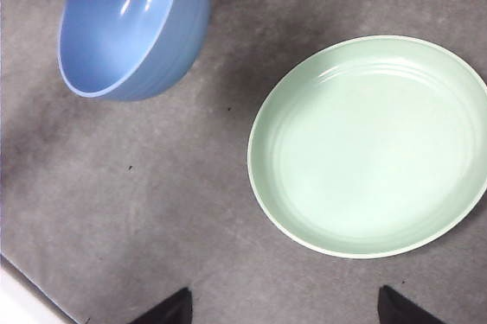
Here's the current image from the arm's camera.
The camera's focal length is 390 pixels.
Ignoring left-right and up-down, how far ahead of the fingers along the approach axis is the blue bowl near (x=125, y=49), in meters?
0.26 m.

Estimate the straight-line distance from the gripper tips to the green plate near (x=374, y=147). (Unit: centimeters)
24 cm.

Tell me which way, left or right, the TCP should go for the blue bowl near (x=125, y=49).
Left.

